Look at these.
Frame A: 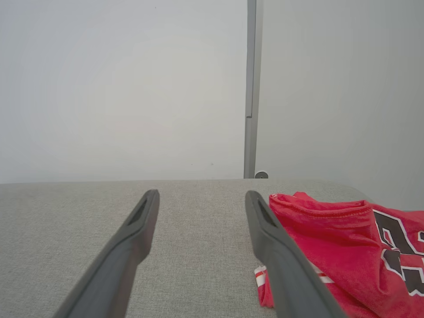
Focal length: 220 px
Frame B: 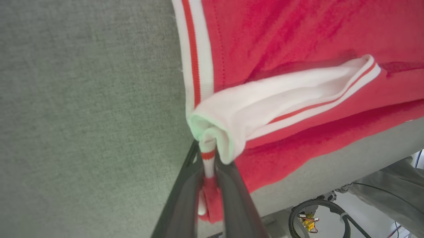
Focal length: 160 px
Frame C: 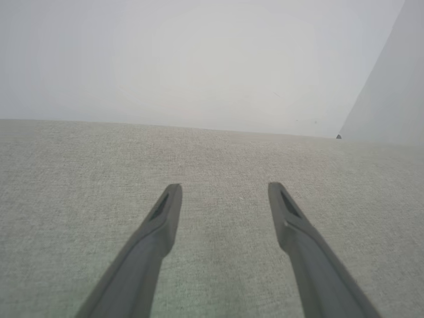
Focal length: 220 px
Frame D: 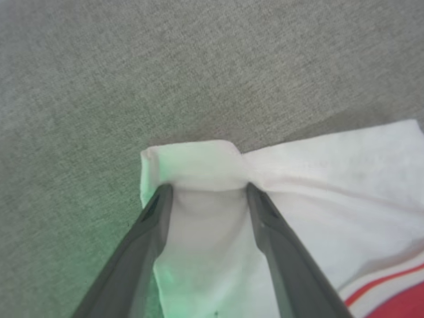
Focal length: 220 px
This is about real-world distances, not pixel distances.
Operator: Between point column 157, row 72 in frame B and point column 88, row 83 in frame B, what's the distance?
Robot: About 46 mm.
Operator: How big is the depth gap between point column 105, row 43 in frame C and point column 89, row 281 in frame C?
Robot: About 304 mm.
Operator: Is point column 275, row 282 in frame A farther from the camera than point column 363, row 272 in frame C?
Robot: No.
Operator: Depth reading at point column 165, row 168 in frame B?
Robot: About 139 mm.
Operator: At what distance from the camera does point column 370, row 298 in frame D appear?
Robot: About 109 mm.
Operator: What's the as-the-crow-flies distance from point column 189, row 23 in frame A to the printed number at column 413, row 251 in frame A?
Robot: About 595 mm.
